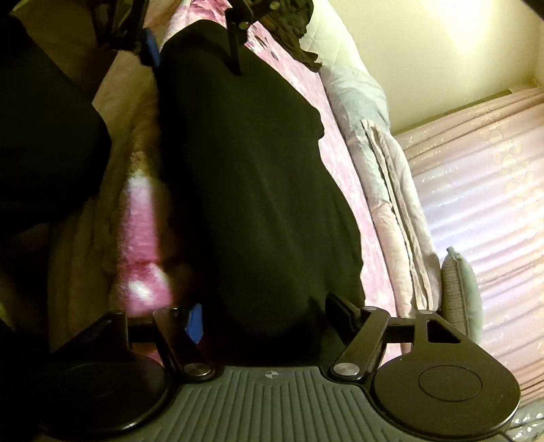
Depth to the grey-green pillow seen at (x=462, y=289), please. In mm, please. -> 598 mm.
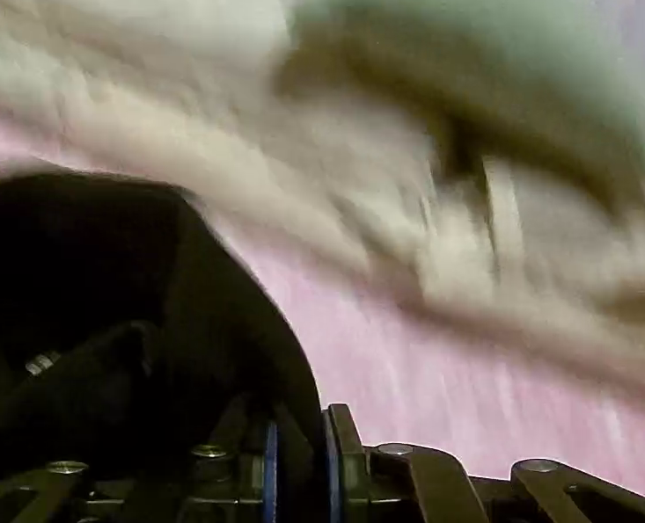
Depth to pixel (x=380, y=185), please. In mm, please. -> 581 mm.
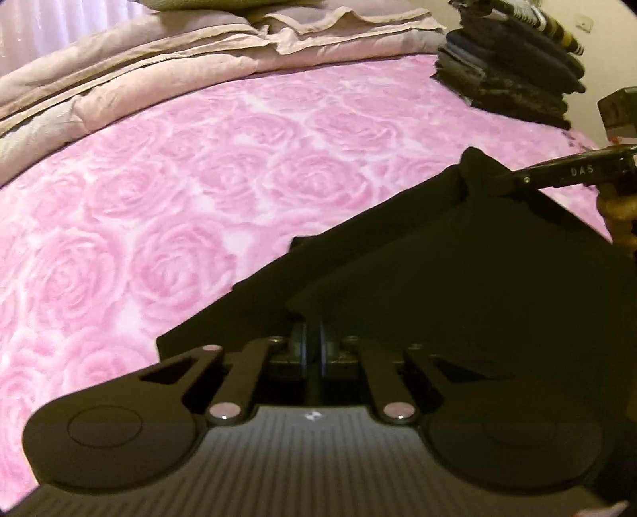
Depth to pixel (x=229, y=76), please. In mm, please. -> 500 mm.
